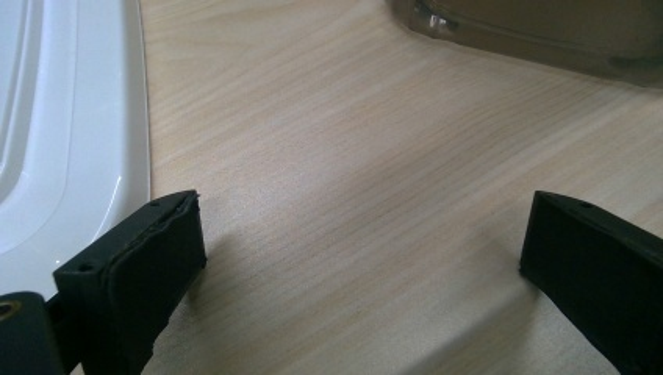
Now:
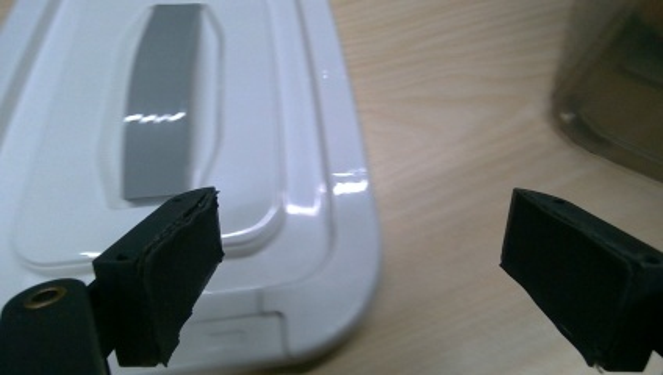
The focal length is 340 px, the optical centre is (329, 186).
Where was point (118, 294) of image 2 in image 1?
on the gripper
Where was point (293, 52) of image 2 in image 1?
out of view
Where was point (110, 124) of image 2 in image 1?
out of view
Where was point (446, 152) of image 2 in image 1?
[254, 68]
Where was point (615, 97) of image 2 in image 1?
out of view
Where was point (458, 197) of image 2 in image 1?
[264, 118]
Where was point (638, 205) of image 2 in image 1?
[491, 89]
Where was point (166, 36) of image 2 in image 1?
out of view
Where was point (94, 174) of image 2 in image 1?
out of view
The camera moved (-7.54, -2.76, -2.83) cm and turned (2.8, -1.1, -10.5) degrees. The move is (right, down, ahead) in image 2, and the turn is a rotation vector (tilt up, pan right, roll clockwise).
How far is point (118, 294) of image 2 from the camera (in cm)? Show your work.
Match in image 1: it moves with the camera, so can't triangulate
Estimated depth ≈ 6.1 cm
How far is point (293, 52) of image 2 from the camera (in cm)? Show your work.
Match in image 1: out of view, so can't triangulate
Estimated depth ≈ 18.3 cm
